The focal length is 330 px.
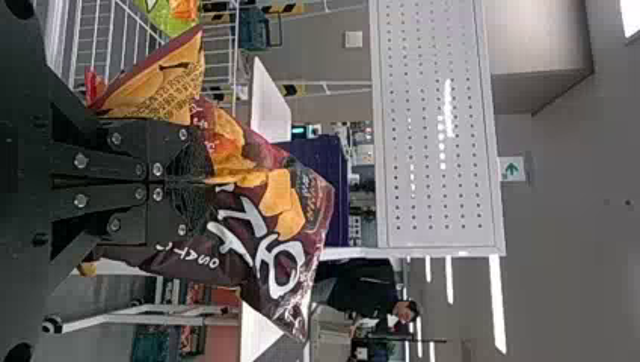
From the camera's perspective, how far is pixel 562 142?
8.109 ft

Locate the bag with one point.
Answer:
(264, 227)

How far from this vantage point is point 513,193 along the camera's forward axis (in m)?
3.011

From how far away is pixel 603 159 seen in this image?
2043mm

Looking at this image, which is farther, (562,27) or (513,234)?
(513,234)

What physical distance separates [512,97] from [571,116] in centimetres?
41.9

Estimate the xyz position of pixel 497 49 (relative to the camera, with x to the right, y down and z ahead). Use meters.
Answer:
(1.166, -0.885, 2.200)

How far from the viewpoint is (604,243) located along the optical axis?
6.709 ft

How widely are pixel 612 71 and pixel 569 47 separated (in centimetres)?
30.3

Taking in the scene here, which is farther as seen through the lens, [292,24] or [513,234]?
[513,234]

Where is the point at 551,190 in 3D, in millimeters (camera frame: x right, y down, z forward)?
(1828, 91, 2620)

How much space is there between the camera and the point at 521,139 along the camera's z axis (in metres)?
2.992

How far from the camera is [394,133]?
21.51 inches

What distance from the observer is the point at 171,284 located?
5.929 ft

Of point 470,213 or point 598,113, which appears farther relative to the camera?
point 598,113

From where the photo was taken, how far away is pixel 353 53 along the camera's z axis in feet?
7.782

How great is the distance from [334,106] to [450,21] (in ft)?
7.110

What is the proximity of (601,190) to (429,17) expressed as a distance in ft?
7.252
